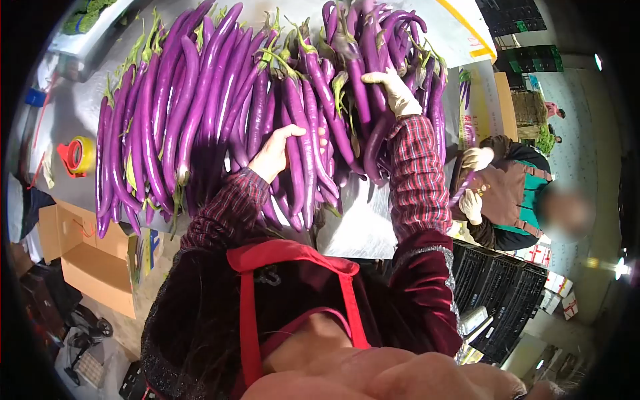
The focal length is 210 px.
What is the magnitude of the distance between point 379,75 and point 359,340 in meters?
0.443

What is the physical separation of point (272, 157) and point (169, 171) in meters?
0.216

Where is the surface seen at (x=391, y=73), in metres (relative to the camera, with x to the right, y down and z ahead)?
(0.149, -0.279, 0.361)

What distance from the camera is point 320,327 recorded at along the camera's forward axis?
191 millimetres

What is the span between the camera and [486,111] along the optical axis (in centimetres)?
81.2

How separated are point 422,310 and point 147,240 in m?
1.149

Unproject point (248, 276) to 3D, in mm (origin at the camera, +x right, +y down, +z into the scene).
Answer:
(-91, 91, 229)

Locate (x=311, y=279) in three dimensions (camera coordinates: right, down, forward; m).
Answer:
(-0.016, 0.105, 0.265)

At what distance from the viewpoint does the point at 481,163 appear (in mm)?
572

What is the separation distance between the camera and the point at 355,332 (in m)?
0.187

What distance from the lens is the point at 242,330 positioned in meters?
0.161

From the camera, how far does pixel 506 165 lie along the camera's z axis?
23.12 inches

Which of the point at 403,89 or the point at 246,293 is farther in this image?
the point at 403,89

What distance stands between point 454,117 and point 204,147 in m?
1.057

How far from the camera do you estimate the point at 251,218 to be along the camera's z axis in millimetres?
382

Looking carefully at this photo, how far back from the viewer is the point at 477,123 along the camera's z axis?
89.5 centimetres

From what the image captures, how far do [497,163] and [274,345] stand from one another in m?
0.959

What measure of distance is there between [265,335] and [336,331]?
74 mm

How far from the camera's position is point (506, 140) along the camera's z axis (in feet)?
2.011

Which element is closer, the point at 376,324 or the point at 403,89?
the point at 376,324
